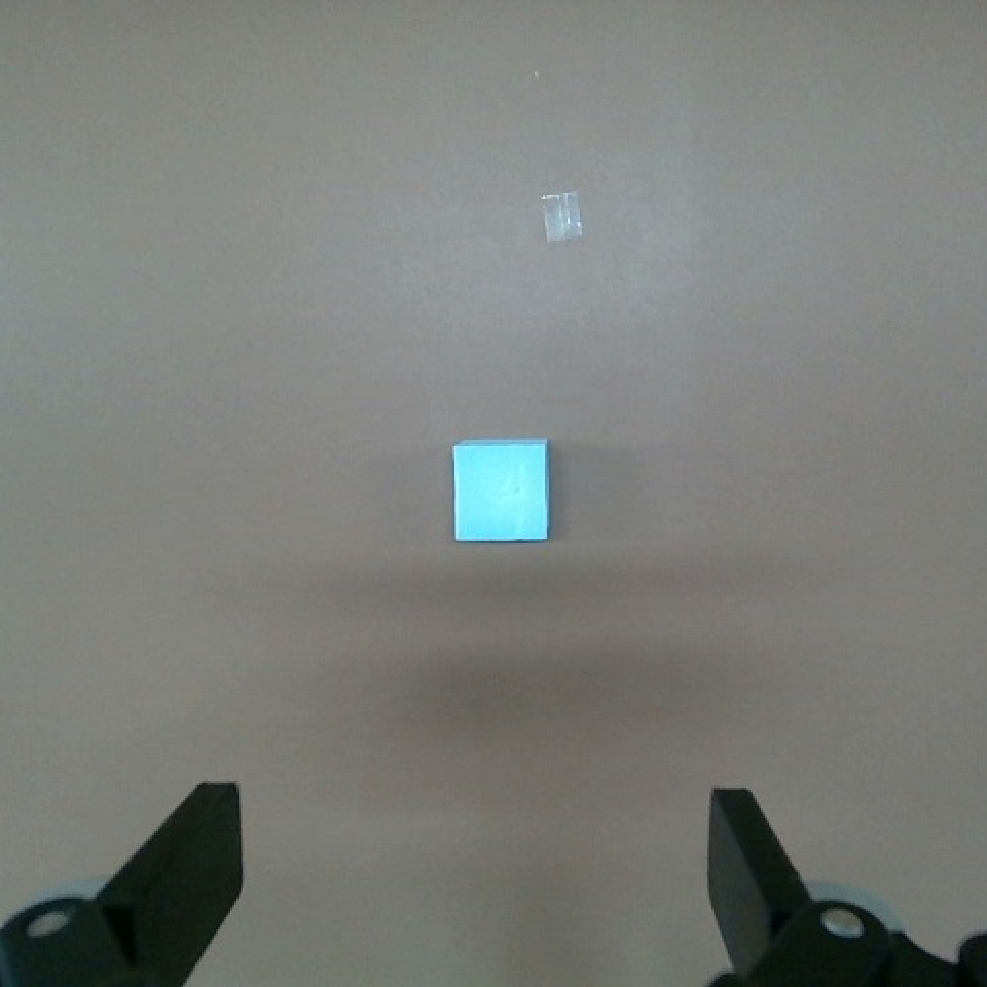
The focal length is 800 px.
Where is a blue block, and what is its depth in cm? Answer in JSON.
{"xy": [502, 473], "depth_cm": 51.2}
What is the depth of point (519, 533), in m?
0.517
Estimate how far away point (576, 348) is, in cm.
54.0
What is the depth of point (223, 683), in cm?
58.4
